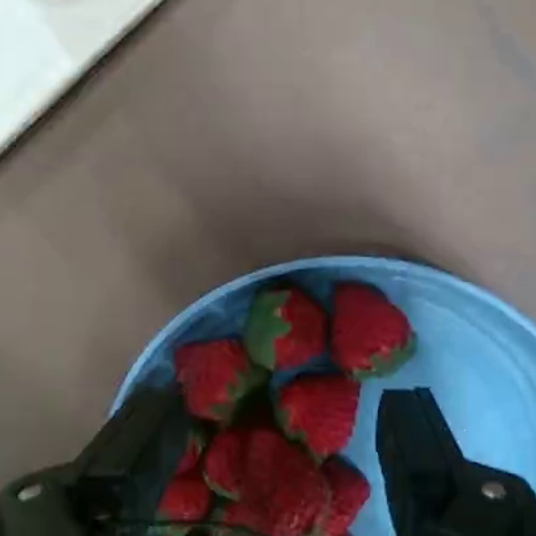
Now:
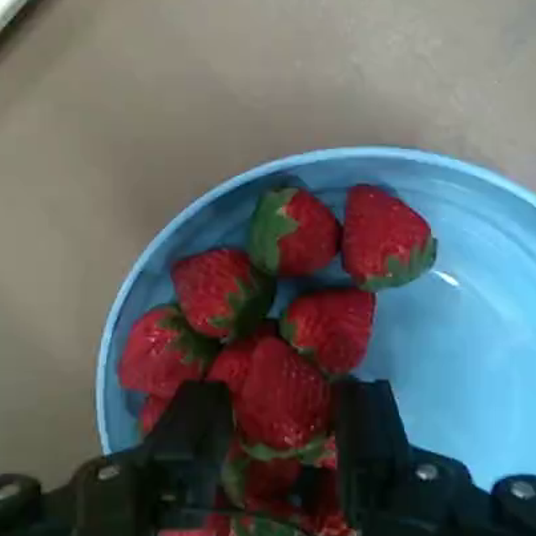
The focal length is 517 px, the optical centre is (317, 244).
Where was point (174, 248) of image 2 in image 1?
[178, 337]
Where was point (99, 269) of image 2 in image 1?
[104, 347]
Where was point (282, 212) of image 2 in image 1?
[278, 313]
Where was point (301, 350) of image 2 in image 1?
[293, 435]
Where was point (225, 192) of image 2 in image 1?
[226, 292]
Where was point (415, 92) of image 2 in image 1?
[399, 197]
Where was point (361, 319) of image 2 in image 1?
[347, 409]
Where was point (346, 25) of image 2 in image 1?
[337, 137]
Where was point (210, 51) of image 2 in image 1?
[213, 155]
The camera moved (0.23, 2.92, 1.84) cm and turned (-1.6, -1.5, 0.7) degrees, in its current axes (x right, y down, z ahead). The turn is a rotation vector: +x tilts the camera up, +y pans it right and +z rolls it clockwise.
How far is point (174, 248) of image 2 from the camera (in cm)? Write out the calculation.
Match in image 1: (178, 337)
Lens distortion: small
With the camera's turn undone = (178, 337) rotated by (1.6, 1.5, -0.7) degrees = (194, 323)
Shift in y = 323 - 248 = 75 px
Pixels from centre = 323 - 244 = 79 px
Depth = (focal length * move down - pixels from centre * move ahead) / shift = (517 * 2.92 - 79 * 1.84) / 75 = (1509.64 - 145.36) / 75 = 1364.28 / 75 = 18.2 cm
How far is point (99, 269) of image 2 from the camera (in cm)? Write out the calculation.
Match in image 1: (104, 347)
Lens distortion: small
With the camera's turn undone = (104, 347) rotated by (1.6, 1.5, -0.7) degrees = (122, 334)
Shift in y = 334 - 269 = 65 px
Pixels from centre = 334 - 244 = 90 px
Depth = (focal length * move down - pixels from centre * move ahead) / shift = (517 * 2.92 - 90 * 1.84) / 65 = (1509.64 - 165.6) / 65 = 1344.04 / 65 = 20.7 cm
